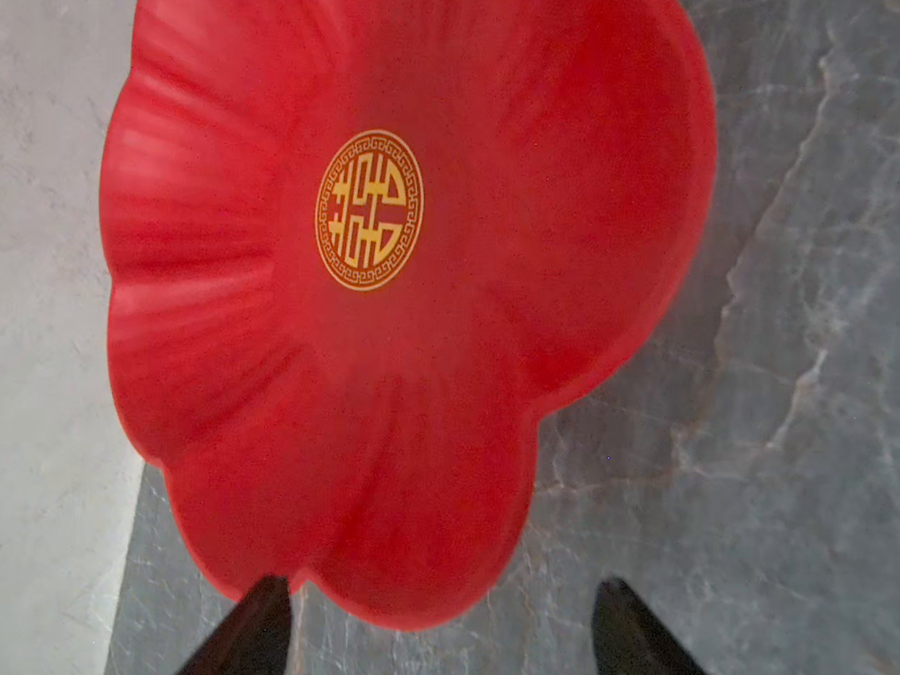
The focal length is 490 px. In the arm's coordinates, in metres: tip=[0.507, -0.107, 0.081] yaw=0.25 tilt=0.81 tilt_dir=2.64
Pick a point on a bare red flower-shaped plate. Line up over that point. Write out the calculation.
Bare red flower-shaped plate: pixel (229, 112)
Spot straight below the gripper: (484, 566)
Error right in the picture: about -0.150 m
Error up in the picture: about 0.147 m
Picture right, in the arm's axes = (cos(yaw), sin(yaw)) = (cos(0.25), sin(0.25)) = (0.969, 0.247)
Picture up, in the arm's axes = (-sin(yaw), cos(yaw)) = (-0.247, 0.969)
Move = error right * picture right + error up * picture up = -0.150 * (0.969, 0.247) + 0.147 * (-0.247, 0.969) = (-0.182, 0.105) m
New position = tip + move = (0.507, -0.107) + (-0.182, 0.105) = (0.325, -0.002) m
Distance to move = sqrt((-0.182)^2 + 0.105^2) = 0.210 m
Lined up already (within 0.02 m)? 0.210 >= 0.02, so no
